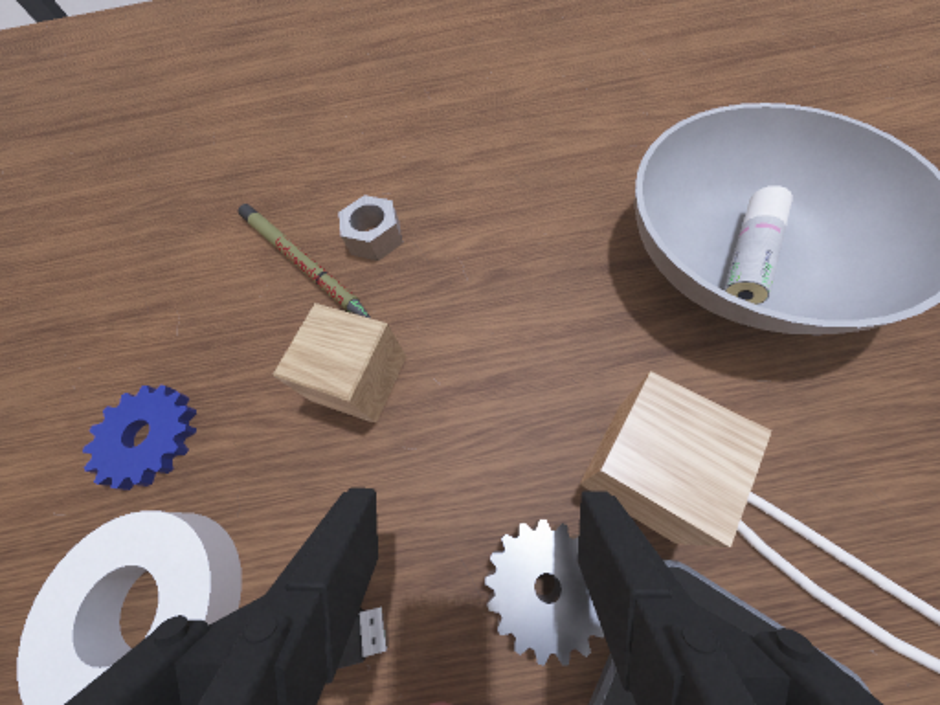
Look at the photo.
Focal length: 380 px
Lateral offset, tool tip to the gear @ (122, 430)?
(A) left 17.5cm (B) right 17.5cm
A
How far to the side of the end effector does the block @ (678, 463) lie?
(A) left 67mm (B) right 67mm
B
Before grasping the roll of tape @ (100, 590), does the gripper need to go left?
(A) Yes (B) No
A
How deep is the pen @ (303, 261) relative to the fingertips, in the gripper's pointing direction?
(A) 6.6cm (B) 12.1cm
B
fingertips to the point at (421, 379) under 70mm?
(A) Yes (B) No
B
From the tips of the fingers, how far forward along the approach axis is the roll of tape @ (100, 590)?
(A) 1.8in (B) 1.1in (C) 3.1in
B
